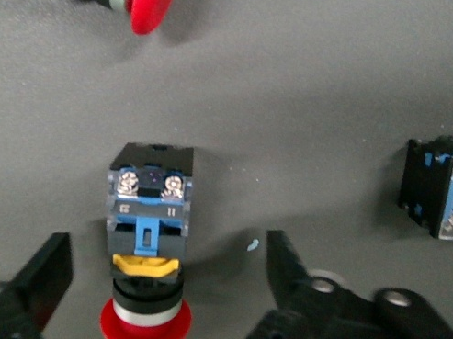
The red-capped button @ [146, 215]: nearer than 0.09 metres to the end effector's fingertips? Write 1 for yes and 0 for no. 1
